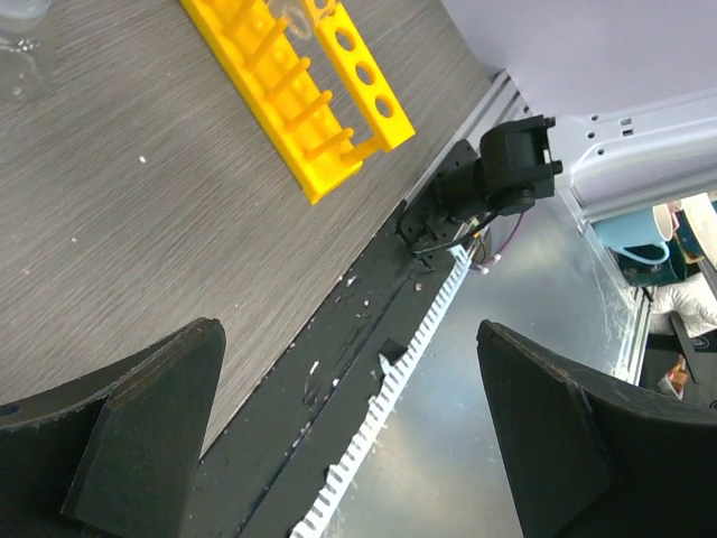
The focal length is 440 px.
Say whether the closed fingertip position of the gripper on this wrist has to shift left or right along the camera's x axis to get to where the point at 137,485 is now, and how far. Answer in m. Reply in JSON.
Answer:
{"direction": "left", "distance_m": 0.042}

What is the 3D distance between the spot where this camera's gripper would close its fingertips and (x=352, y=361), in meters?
0.285

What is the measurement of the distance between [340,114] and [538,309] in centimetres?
40.5

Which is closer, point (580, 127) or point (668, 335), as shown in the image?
point (580, 127)

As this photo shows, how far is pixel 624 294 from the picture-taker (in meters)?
0.852

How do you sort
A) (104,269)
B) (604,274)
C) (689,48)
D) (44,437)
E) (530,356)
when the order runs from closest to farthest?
(44,437) → (530,356) → (104,269) → (689,48) → (604,274)

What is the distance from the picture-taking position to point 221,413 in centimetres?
34.0

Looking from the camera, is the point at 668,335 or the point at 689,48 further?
the point at 668,335

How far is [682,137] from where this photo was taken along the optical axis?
385 millimetres

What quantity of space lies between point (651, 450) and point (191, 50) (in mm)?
428

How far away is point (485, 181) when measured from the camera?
46.6 cm

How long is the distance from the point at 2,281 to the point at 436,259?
402 millimetres

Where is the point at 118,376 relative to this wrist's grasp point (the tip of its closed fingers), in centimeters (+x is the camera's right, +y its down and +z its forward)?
(-4.8, 0.4, -5.7)

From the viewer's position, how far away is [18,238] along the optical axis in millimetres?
281

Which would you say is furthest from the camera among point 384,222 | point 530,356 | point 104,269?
point 384,222

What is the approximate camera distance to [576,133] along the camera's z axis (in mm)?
416

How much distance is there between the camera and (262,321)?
0.376 m

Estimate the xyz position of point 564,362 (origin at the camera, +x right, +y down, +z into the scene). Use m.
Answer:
(0.048, 0.021, 0.102)

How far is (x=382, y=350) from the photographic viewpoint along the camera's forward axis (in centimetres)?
44.4

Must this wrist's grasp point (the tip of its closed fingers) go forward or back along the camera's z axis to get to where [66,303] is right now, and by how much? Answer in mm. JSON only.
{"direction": "forward", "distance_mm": 142}

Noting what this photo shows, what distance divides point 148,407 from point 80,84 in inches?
12.73

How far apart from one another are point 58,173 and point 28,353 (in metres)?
0.123

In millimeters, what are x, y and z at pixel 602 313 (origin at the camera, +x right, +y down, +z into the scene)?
(432, 75, 779)

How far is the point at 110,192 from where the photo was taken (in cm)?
32.0

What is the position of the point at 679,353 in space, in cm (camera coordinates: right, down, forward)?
(118.1, 30.4, 160.6)

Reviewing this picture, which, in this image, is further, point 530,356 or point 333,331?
point 333,331

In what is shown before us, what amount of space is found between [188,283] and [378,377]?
0.204 meters
